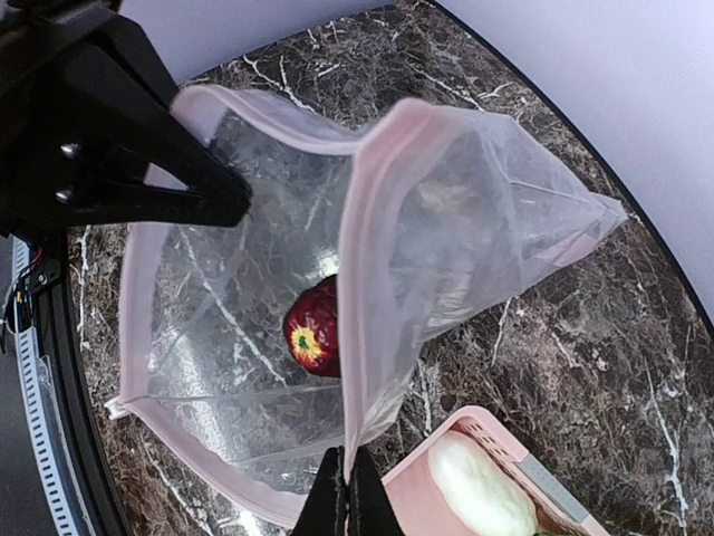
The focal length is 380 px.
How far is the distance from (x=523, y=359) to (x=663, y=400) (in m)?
0.19

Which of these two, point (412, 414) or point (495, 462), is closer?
point (495, 462)

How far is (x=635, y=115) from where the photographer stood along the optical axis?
1.161 ft

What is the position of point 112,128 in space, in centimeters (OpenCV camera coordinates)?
(-6.5, -3.9, 8.8)

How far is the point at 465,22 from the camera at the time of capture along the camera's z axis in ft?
1.84

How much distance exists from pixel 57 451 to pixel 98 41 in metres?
0.48

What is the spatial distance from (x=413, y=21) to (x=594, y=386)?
23.83 inches

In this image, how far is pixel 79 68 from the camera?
74 millimetres

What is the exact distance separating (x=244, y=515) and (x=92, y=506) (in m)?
0.20

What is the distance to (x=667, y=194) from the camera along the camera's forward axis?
0.35 metres

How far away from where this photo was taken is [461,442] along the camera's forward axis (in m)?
0.28

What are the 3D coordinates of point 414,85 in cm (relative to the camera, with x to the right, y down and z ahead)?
(9.5, -25.7, 49.0)

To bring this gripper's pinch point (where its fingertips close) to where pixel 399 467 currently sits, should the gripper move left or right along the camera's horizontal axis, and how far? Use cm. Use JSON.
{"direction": "right", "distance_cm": 3.7}

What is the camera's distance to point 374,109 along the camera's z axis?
477 mm

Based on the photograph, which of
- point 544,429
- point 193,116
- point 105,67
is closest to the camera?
point 105,67

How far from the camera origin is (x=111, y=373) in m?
0.37

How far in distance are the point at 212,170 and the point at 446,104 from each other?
44.2 cm

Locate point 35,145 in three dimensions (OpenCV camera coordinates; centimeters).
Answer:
(-9.0, -3.5, 8.1)

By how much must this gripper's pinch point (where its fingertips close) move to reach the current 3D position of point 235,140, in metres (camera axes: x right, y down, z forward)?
(-0.037, -0.095, 0.025)

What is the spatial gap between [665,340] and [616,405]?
106 millimetres

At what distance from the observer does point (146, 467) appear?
0.33 metres

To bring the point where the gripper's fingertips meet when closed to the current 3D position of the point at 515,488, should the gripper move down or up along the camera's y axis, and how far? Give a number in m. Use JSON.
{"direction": "down", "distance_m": 0.133}

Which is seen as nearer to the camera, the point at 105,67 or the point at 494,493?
the point at 105,67

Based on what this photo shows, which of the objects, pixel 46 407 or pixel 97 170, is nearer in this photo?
pixel 97 170

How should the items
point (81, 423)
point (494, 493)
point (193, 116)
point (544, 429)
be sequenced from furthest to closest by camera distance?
point (81, 423)
point (544, 429)
point (494, 493)
point (193, 116)

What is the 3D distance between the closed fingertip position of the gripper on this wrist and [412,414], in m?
0.26

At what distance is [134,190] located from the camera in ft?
0.39
